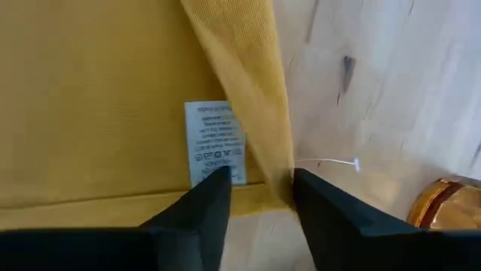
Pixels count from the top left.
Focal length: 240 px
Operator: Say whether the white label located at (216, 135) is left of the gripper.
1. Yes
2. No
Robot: 1
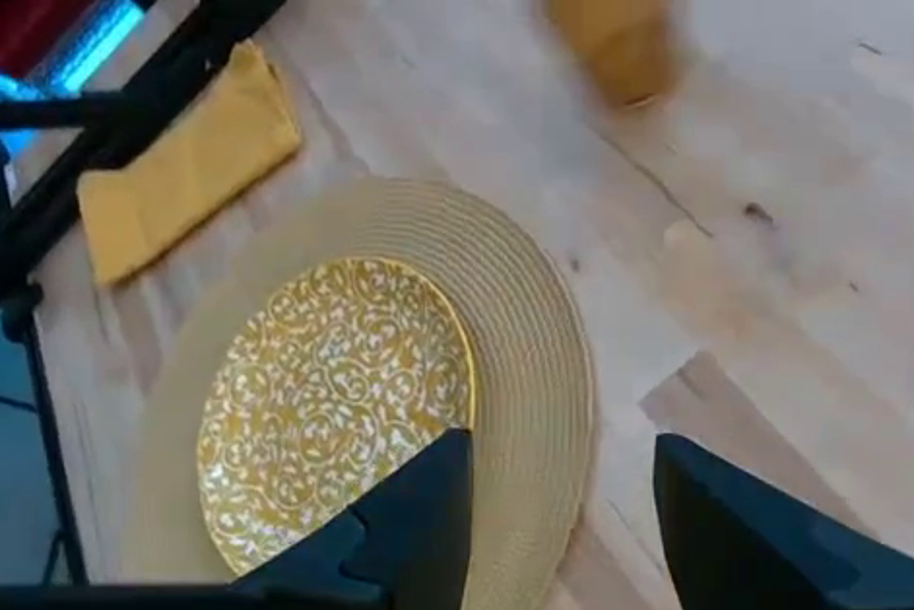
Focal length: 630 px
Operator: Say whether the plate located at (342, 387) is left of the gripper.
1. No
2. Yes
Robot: 2
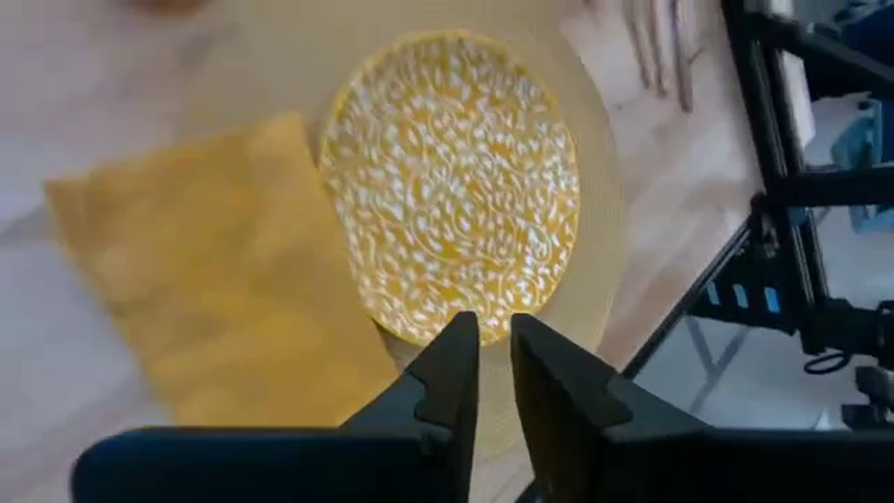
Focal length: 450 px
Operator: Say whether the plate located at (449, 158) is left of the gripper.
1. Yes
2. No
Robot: 1
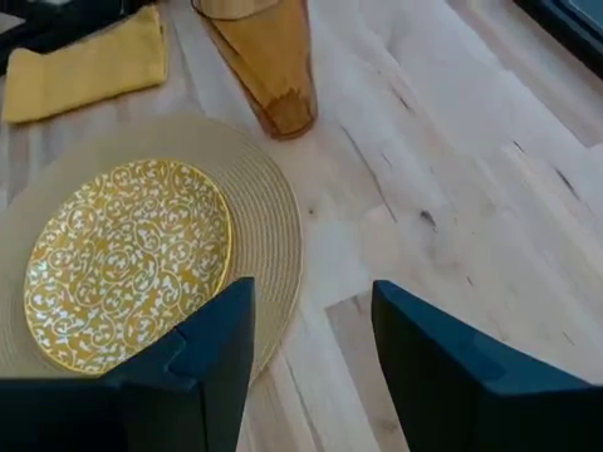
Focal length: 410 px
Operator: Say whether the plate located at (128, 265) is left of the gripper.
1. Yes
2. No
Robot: 1
